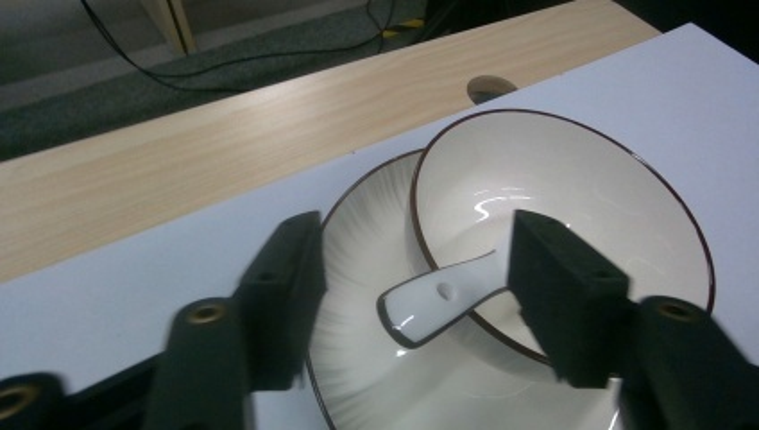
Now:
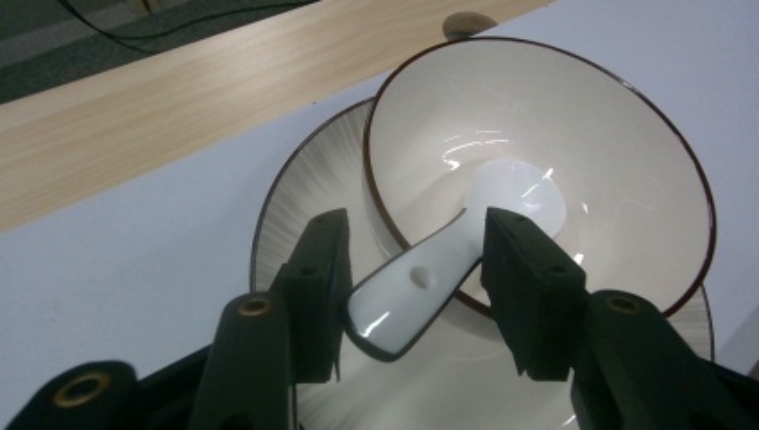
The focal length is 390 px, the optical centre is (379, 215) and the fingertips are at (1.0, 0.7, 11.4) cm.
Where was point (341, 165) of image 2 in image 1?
[379, 210]
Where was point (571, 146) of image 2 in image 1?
[588, 206]
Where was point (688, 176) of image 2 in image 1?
[690, 239]
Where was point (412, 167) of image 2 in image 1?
[449, 212]
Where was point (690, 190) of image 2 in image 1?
[692, 252]
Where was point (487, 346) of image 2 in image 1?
[511, 381]
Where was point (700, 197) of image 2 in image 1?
[701, 259]
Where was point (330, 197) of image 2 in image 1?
[369, 240]
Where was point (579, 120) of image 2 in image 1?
[595, 185]
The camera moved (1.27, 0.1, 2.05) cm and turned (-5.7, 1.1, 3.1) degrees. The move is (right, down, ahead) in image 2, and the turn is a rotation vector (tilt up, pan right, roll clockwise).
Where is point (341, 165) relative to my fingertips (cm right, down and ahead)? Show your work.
In image 1: (379, 210)
Lens distortion: small
With the camera's turn undone = (379, 210) rotated by (5.7, -1.1, -3.1) degrees = (370, 171)
Parallax in x = 370 - 341 = 29 px
Pixels from centre = 370 - 379 = -9 px
Depth = (focal length * move right - pixels from centre * move ahead) / parallax = (390 * 1.27 - (-9) * 2.05) / 29 = (495.3 - (-18.45)) / 29 = 513.75 / 29 = 17.7 cm
Right of the camera = (x - centre x) * depth / focal length = (341 - 379) * 17.7 / 390 = -1.7 cm
Down from the camera = (y - centre y) * depth / focal length = (165 - 215) * 17.7 / 390 = -2.3 cm
From the fingertips = (right, down, depth) - fingertips = (-1.7, -2.3, 17.7) - (1.0, 0.7, 11.4) = (-2.7, -3.0, 6.3) cm
Between the fingers? no
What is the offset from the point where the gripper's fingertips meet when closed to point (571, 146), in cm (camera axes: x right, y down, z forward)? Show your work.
In image 1: (588, 206)
Lens distortion: small
With the camera's turn undone = (588, 206) rotated by (5.7, -1.1, -3.1) degrees = (578, 156)
Parallax in y = 156 - 146 = 10 px
Pixels from centre = 156 - 215 = -59 px
Depth = (focal length * move down - pixels from centre * move ahead) / parallax = (390 * 0.1 - (-59) * 2.05) / 10 = (39 - (-120.95)) / 10 = 159.95 / 10 = 16.0 cm
Right of the camera = (x - centre x) * depth / focal length = (571 - 379) * 16.0 / 390 = 7.9 cm
Down from the camera = (y - centre y) * depth / focal length = (146 - 215) * 16.0 / 390 = -2.8 cm
From the fingertips = (right, down, depth) - fingertips = (7.9, -2.8, 16.0) - (1.0, 0.7, 11.4) = (6.9, -3.5, 4.6) cm
Between the fingers? no
